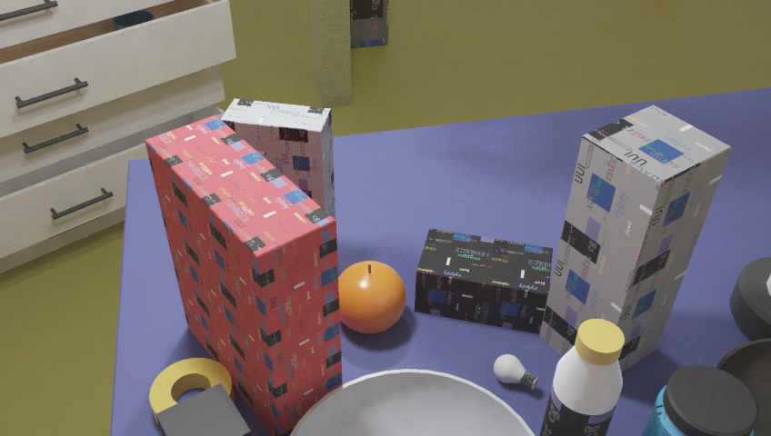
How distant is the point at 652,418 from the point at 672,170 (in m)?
0.17

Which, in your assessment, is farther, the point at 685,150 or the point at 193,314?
the point at 193,314

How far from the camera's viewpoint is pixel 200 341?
2.155ft

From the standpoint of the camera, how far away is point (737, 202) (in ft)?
2.72

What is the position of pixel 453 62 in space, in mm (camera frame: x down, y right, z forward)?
(-570, 248, 2695)

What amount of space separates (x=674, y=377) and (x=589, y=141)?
173 millimetres

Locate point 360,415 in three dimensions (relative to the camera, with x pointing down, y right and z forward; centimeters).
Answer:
(15.3, -1.9, 57.1)

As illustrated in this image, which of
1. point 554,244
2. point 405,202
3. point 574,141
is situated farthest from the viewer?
point 574,141

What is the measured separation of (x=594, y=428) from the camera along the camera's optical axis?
0.52 meters

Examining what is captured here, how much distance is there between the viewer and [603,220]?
21.51 inches

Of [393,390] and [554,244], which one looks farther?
[554,244]

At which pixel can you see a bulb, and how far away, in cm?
(513, 371), 61.5 cm

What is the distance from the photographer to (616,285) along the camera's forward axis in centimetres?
56.0

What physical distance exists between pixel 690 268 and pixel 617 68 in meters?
2.09

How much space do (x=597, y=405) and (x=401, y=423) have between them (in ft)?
0.51

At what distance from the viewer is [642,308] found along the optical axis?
23.13 inches

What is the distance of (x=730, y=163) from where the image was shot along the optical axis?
34.96 inches

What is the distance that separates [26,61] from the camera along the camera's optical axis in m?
1.41

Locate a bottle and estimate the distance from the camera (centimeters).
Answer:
(586, 383), 49.5 centimeters
